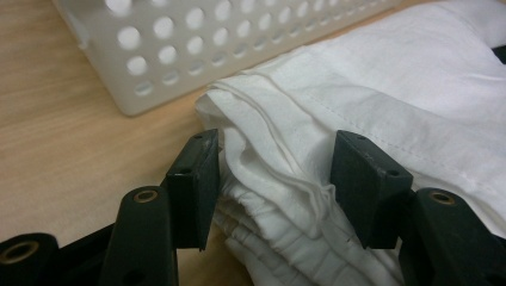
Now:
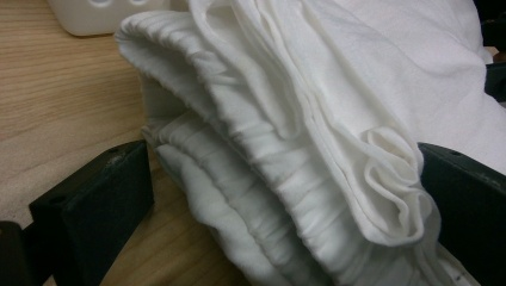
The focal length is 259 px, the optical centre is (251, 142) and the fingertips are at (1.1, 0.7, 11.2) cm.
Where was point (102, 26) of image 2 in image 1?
[148, 105]
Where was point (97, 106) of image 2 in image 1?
[151, 169]
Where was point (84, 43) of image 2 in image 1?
[137, 120]
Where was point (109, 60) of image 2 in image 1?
[157, 129]
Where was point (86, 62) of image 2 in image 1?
[141, 135]
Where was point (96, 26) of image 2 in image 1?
[144, 107]
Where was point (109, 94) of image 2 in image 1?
[159, 158]
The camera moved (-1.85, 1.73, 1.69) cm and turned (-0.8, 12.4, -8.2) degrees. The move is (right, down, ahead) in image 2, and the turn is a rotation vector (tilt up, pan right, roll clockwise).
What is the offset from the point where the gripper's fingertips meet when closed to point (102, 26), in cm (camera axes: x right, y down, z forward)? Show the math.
Match in image 1: (148, 105)
Lens distortion: small
With the camera's turn undone = (148, 105) rotated by (0.8, -12.4, 8.2) degrees = (83, 76)
Shift in y = 76 - 26 = 50 px
Pixels from centre = 76 - 142 = -66 px
Depth = (focal length * move down - pixels from centre * move ahead) / shift = (259 * 1.73 - (-66) * 1.69) / 50 = (448.07 - (-111.54)) / 50 = 559.61 / 50 = 11.2 cm
Right of the camera = (x - centre x) * depth / focal length = (102 - 251) * 11.2 / 259 = -6.4 cm
Down from the camera = (y - centre y) * depth / focal length = (26 - 142) * 11.2 / 259 = -5.0 cm
From the fingertips = (right, down, depth) - fingertips = (-6.4, -5.0, 11.2) - (1.1, 0.7, 11.2) = (-7.5, -5.7, 0.0) cm
Would the fingertips close on that exact spot? no
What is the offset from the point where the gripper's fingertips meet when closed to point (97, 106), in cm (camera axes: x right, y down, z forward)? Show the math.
Match in image 1: (151, 169)
Lens distortion: small
With the camera's turn undone = (151, 169) rotated by (0.8, -12.4, 8.2) degrees = (77, 148)
Shift in y = 148 - 106 = 42 px
Pixels from centre = 148 - 142 = 6 px
Depth = (focal length * move down - pixels from centre * move ahead) / shift = (259 * 1.73 - 6 * 1.69) / 42 = (448.07 - 10.14) / 42 = 437.93 / 42 = 10.4 cm
Right of the camera = (x - centre x) * depth / focal length = (97 - 251) * 10.4 / 259 = -6.2 cm
Down from the camera = (y - centre y) * depth / focal length = (106 - 142) * 10.4 / 259 = -1.4 cm
From the fingertips = (right, down, depth) - fingertips = (-6.2, -1.4, 10.4) - (1.1, 0.7, 11.2) = (-7.3, -2.1, -0.8) cm
Would the fingertips close on that exact spot? no
